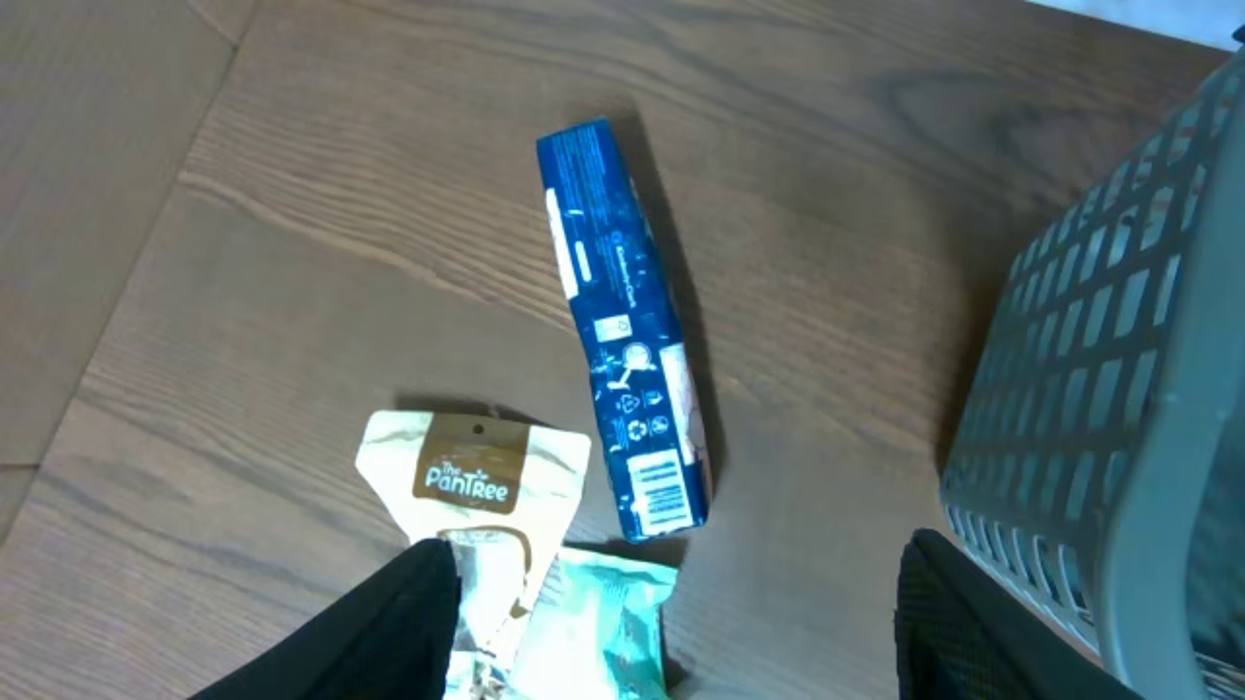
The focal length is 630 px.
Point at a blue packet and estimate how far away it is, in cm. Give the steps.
Pixel: (615, 288)
Edge pixels: (577, 124), (676, 530)
Size in the image = sqrt((676 - 577)^2 + (530 - 124)^2) = 418 px
Actual size ≈ 26.4 cm
Depth = focal length * actual size / size in the image = 630 * 26.4 / 418 = 39.8 cm
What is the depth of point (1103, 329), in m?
0.235
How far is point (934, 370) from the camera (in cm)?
43.9
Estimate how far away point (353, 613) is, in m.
0.069
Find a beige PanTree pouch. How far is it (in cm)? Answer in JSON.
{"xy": [473, 477], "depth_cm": 42.4}
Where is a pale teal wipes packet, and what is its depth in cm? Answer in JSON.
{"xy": [590, 650], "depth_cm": 39.5}
